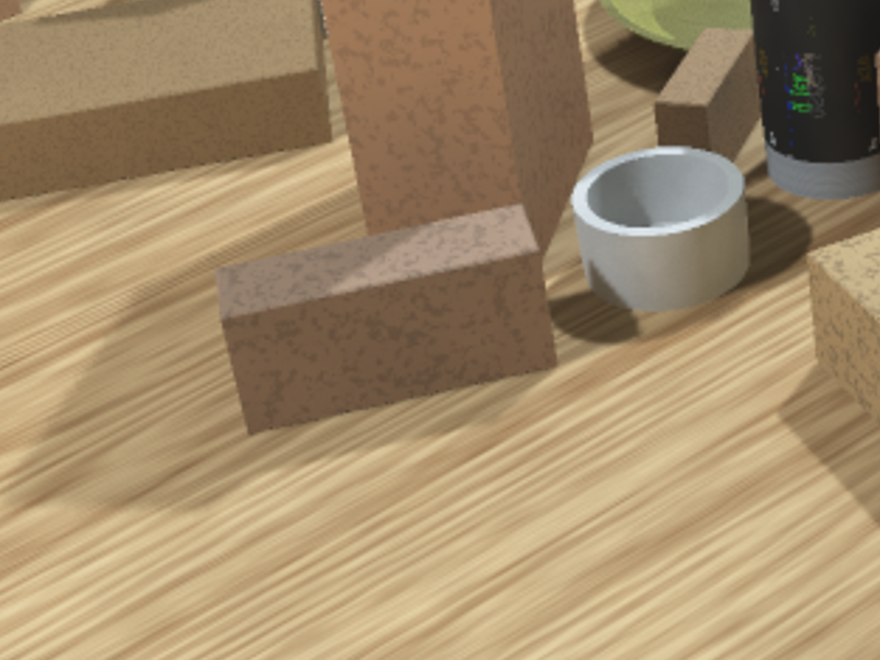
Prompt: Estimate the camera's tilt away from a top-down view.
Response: 57 degrees

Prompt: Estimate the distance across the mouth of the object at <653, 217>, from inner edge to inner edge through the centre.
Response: 4.9 cm

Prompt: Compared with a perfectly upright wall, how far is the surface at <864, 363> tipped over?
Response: 0 degrees

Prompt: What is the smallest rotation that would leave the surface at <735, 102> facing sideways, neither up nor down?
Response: 0 degrees

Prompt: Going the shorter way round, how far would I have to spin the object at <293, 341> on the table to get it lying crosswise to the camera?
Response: 8 degrees

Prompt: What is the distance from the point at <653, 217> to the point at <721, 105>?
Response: 5.0 cm

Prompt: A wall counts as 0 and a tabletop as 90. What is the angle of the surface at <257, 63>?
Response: 89 degrees

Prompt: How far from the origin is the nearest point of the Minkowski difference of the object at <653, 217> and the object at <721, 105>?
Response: 2.0 cm

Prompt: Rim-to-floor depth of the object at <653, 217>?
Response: 2.7 cm

